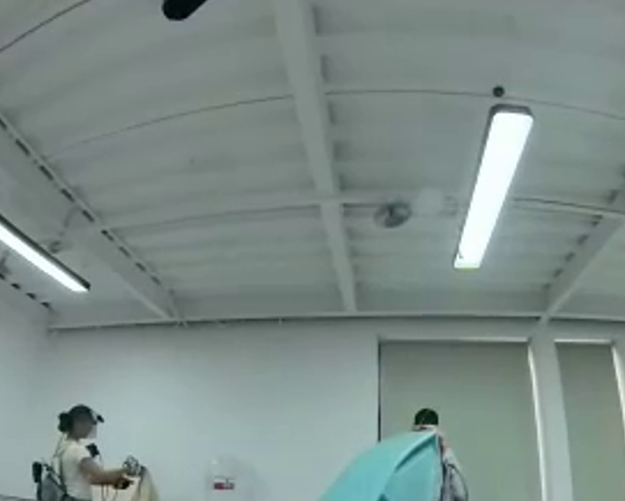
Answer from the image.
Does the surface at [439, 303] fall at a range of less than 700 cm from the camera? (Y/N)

Y

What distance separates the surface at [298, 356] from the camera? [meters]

3.149 m

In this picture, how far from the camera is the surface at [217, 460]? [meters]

2.457 m

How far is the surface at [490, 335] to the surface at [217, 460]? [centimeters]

270.3 cm

